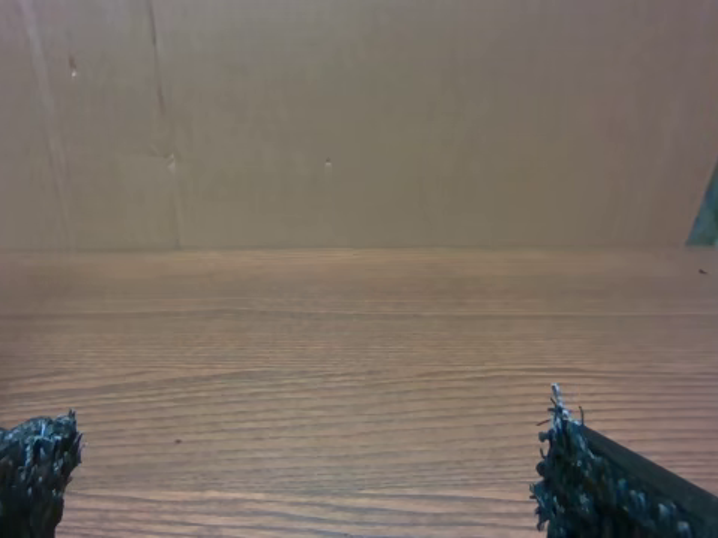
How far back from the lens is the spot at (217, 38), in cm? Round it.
The spot at (217, 38) sits about 52 cm away.
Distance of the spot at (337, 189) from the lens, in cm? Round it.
61 cm, roughly.
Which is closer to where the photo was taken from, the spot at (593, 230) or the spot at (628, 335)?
That's the spot at (628, 335).
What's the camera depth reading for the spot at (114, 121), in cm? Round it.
55 cm, roughly.
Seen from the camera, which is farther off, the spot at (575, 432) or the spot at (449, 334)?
The spot at (449, 334) is deeper.
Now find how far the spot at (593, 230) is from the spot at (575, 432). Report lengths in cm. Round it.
Straight line: 63 cm.
